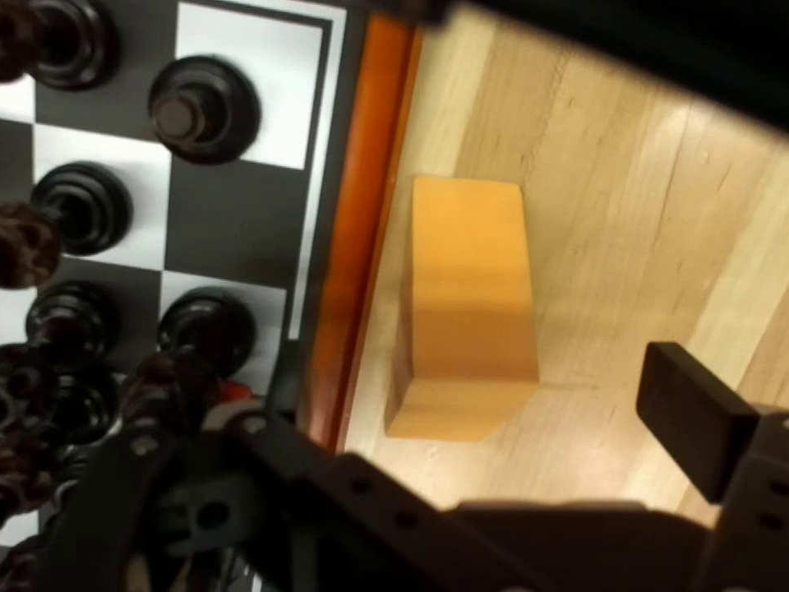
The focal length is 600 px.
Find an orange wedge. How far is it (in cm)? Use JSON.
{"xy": [472, 289], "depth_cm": 18.4}
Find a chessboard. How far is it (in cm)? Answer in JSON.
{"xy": [233, 221], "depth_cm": 19.1}
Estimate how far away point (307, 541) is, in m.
0.09
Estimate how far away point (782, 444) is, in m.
0.11
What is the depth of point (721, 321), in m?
0.23
